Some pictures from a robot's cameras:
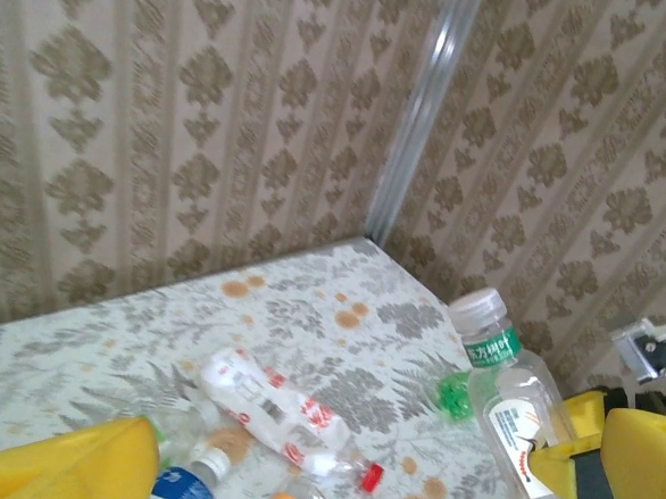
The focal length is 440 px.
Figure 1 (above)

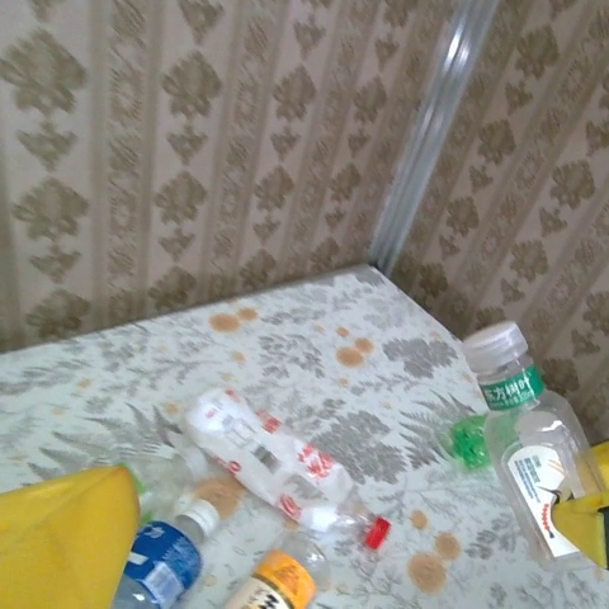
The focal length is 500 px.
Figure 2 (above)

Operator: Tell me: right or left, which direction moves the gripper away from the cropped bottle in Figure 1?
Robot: left
